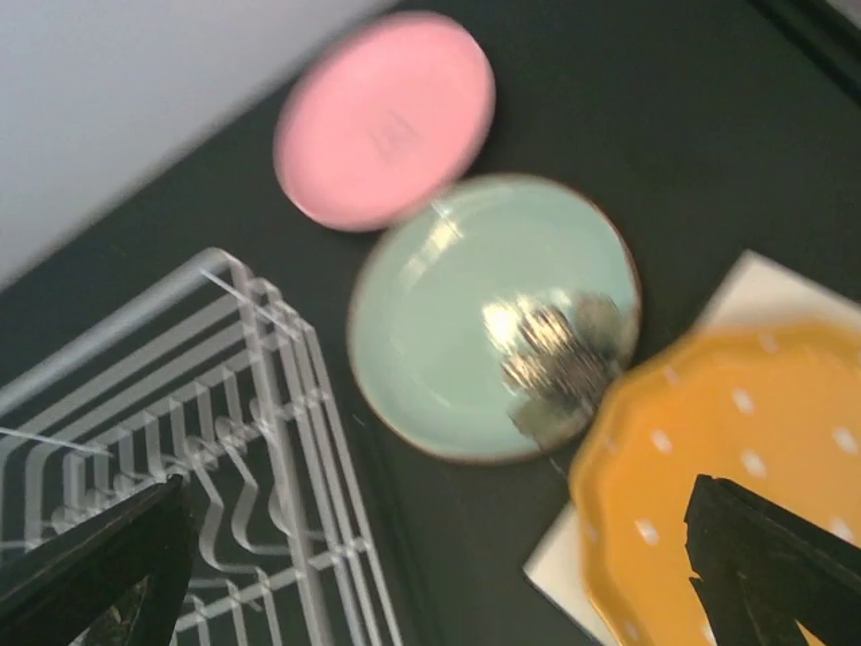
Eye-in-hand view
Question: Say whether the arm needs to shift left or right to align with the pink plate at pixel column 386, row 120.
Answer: left

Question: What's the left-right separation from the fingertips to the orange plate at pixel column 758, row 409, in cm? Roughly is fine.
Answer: right by 16

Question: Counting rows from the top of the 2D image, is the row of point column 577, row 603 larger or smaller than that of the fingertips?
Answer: larger

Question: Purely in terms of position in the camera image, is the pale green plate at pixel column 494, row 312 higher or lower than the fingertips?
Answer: higher

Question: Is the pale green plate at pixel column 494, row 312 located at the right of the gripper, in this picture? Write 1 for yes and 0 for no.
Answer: 1

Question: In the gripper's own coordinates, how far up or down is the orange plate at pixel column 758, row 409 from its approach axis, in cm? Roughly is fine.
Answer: down by 8

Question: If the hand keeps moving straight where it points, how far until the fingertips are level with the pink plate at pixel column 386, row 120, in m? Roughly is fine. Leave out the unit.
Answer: 0.42

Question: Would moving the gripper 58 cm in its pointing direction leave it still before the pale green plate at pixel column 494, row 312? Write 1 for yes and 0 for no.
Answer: 0

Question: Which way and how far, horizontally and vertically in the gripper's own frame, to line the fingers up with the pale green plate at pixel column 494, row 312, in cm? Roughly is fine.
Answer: right by 4 and down by 8

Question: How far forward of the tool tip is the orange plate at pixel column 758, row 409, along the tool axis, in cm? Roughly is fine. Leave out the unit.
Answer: 15

